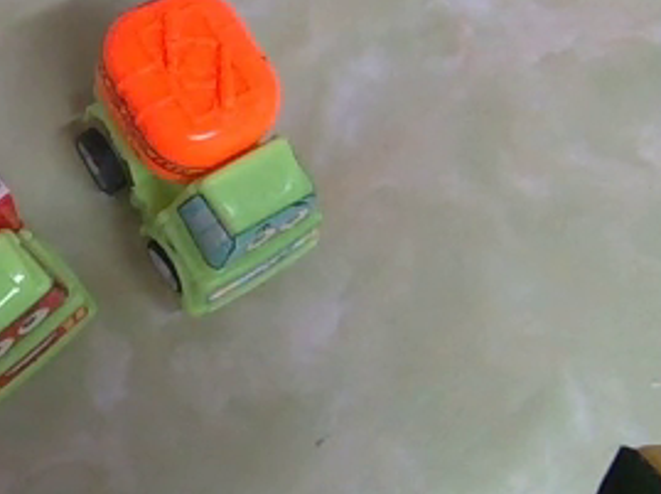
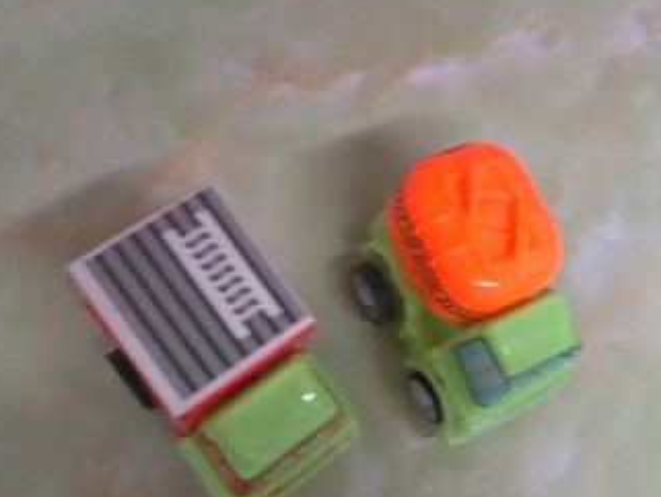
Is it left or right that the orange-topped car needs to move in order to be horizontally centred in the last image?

Left

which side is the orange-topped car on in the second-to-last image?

Left

